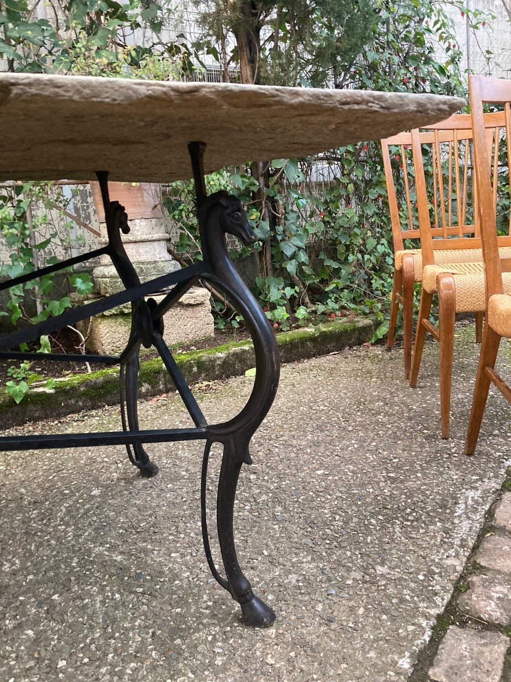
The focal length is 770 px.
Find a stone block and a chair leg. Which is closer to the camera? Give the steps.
Stone block: pixel (174, 323), depth: about 256.3 cm
Chair leg: pixel (445, 346), depth: about 183.7 cm
Depths: 183.7 < 256.3
Closer to the camera: chair leg
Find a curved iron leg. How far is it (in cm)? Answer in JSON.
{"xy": [227, 539], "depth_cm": 125.4}
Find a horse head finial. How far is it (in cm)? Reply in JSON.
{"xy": [234, 217], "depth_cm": 120.2}
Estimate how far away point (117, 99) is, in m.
0.97
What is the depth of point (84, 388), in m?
2.18
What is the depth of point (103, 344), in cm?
242.1
